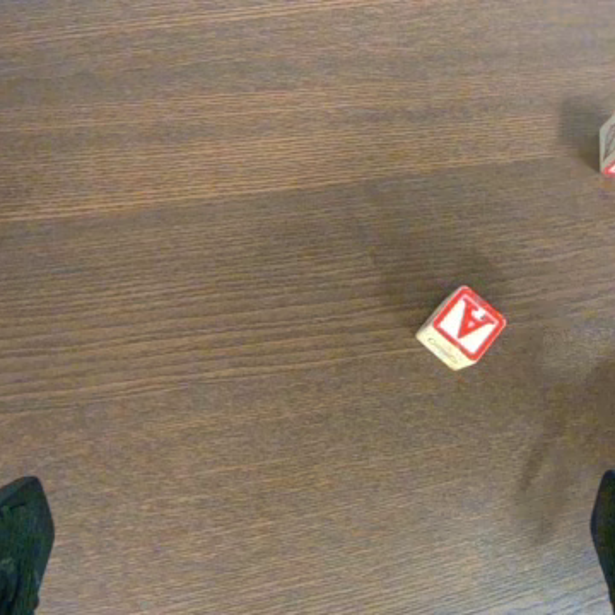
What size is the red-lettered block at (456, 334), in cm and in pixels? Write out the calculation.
Actual span ≈ 3.7 cm
Edges: (439, 356), (484, 302)
Apparent span = √((484 − 439)² + (356 − 302)²) = 70 px
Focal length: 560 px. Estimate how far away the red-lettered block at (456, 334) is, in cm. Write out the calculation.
Depth = focal length × actual span ÷ apparent span = 560 × 3.7 ÷ 70 = 29.6 cm
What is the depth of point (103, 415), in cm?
28.4
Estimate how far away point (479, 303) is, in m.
0.284
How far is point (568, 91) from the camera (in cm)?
35.8
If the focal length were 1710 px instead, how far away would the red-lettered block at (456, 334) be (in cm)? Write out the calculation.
Depth = focal length × actual span ÷ apparent span = 1710 × 3.7 ÷ 70 = 90.4 cm
